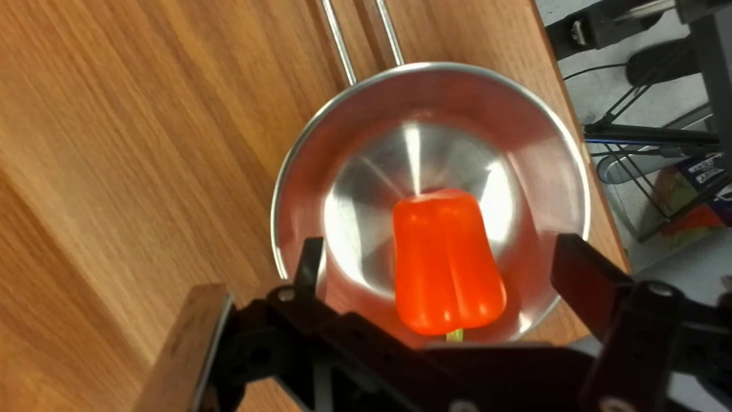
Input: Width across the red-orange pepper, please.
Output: Around 0.041m across.
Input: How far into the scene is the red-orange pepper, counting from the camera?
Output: It's 0.171m away.
